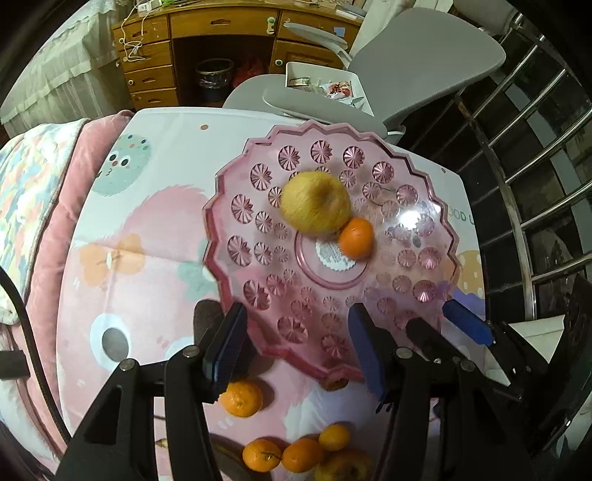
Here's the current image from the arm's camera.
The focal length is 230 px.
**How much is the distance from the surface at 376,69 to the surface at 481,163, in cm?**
39.1 cm.

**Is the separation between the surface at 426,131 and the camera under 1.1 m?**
Yep.

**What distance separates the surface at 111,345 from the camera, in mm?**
181 mm.

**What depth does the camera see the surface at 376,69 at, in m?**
0.466 m.

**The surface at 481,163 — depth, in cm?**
41.3 cm.

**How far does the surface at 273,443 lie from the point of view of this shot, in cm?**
18.4 cm.

